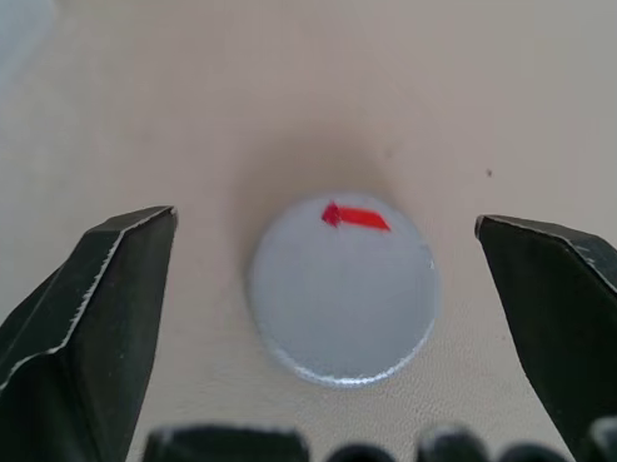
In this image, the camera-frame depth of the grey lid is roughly 0.137 m.
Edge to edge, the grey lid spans 0.053 m.
